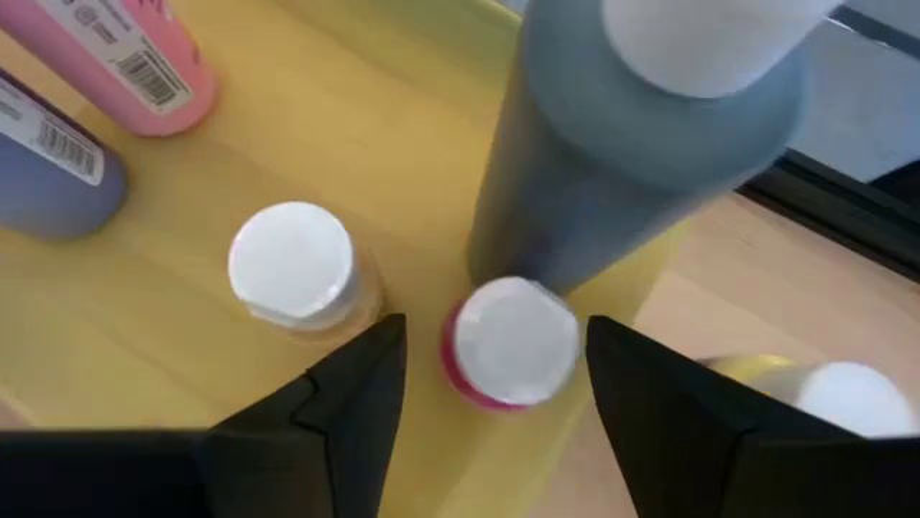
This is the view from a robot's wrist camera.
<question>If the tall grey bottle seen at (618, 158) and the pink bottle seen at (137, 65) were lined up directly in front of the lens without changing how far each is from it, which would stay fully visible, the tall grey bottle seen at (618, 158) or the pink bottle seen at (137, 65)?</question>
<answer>the tall grey bottle</answer>
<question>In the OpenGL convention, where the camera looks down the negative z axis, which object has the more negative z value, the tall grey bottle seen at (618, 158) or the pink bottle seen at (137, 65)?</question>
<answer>the pink bottle</answer>
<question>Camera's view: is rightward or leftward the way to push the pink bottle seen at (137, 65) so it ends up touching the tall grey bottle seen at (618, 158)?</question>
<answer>rightward</answer>
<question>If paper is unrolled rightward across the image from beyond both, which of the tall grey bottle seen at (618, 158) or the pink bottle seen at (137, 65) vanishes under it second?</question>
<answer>the tall grey bottle</answer>
